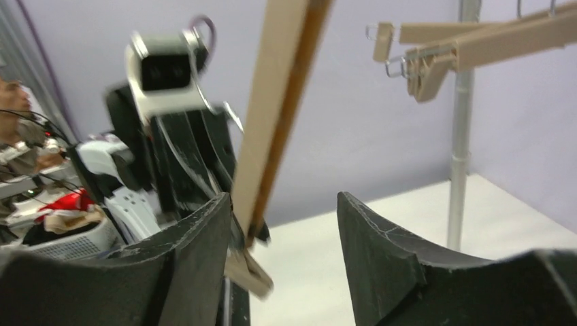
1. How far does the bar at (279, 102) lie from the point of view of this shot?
137 millimetres.
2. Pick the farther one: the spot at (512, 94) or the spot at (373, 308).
The spot at (512, 94).
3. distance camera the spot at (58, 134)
705 millimetres.
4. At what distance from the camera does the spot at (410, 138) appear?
861 millimetres.
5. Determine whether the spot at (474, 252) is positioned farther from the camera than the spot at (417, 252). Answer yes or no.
Yes.
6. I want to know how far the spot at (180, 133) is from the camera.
230 millimetres.
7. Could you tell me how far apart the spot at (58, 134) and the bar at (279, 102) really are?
790 millimetres.
